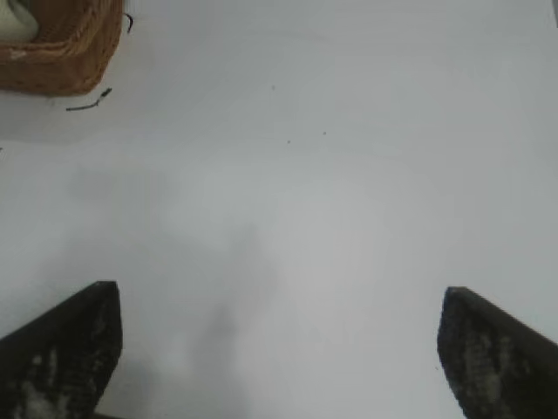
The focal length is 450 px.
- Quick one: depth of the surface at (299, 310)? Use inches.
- 13.4 in.
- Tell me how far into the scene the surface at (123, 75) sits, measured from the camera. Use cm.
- 46.9 cm.
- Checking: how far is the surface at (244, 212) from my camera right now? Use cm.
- 38.5 cm.
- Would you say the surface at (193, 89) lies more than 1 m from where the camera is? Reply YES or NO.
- NO.
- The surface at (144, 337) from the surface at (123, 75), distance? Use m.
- 0.278 m.
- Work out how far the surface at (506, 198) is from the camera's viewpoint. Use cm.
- 39.2 cm.
